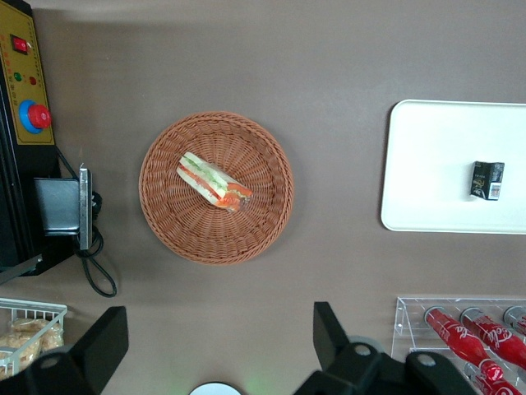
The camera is 652 mm above the table.
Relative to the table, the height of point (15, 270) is 169 mm.
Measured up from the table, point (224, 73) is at 0 mm.
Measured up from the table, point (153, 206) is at 45 mm.
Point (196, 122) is 49 mm above the table.
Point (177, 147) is 21 mm above the table.
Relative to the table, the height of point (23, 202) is 130 mm.
